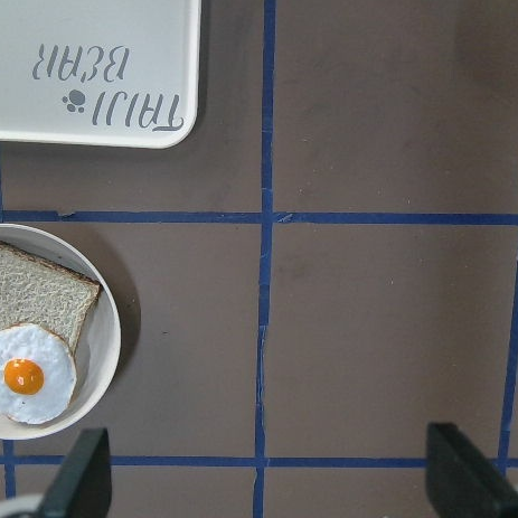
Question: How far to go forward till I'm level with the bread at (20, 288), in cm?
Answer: 30.1 cm

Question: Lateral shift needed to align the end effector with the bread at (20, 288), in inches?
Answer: left 7.7 in

